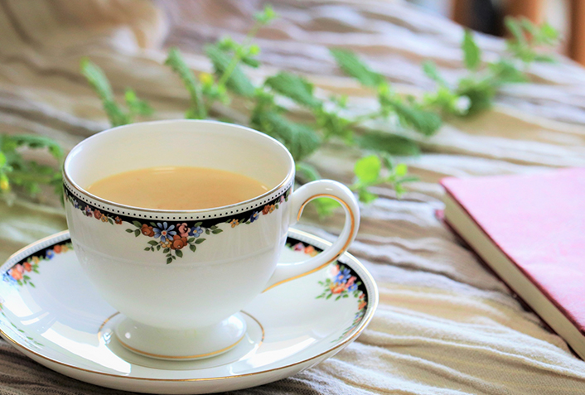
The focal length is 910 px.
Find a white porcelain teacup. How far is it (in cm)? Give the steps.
Pixel: (195, 244)
Opposite edges: (76, 249), (357, 212)
Size in the image = sqrt((357 - 76)^2 + (249 - 212)^2) = 283 px
Actual size: about 10.2 cm
Depth = focal length * actual size / size in the image = 910 * 10.2 / 283 = 32.8 cm
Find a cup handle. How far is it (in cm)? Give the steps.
Pixel: (339, 243)
Opposite edges: (265, 291), (342, 184)
Size in the image = sqrt((342 - 265)^2 + (291 - 184)^2) = 132 px
Actual size: about 5.1 cm
Depth = focal length * actual size / size in the image = 910 * 5.1 / 132 = 35.2 cm
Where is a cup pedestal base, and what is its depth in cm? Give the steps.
Pixel: (181, 339)
Opposite edges: (119, 339), (242, 338)
Size in the image = sqrt((242 - 119)^2 + (339 - 338)^2) = 123 px
Actual size: about 4.6 cm
Depth = focal length * actual size / size in the image = 910 * 4.6 / 123 = 34.0 cm
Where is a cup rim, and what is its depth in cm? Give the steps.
Pixel: (177, 212)
Opposite edges: (63, 172), (293, 167)
Size in the image = sqrt((293 - 63)^2 + (172 - 167)^2) = 230 px
Actual size: about 8.4 cm
Depth = focal length * actual size / size in the image = 910 * 8.4 / 230 = 33.2 cm
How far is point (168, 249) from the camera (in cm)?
31.0
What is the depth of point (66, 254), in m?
0.389
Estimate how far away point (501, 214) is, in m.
0.453
